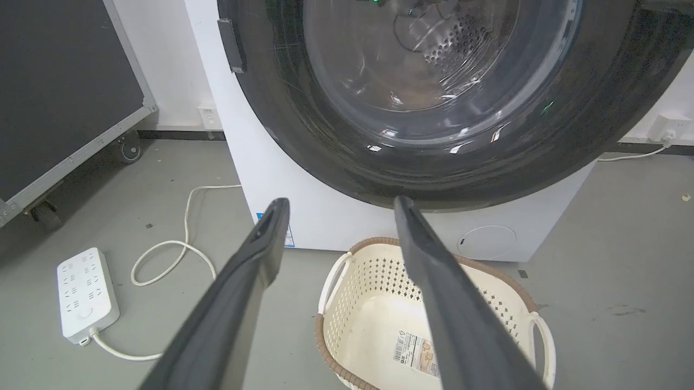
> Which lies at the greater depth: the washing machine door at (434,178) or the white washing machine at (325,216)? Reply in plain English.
Between the washing machine door at (434,178) and the white washing machine at (325,216), the more distant from the lens is the white washing machine.
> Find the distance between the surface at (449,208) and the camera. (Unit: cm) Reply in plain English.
The distance between the lens and the surface at (449,208) is 42.5 cm.
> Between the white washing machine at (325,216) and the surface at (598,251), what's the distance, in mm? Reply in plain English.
The straight-line distance between the white washing machine at (325,216) and the surface at (598,251) is 677 mm.
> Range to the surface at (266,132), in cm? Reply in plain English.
From the viewpoint of this photo, the surface at (266,132) is 43.4 cm away.
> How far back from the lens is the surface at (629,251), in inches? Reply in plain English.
The surface at (629,251) lies at roughly 24.4 in from the camera.
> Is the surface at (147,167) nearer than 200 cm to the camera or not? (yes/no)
yes
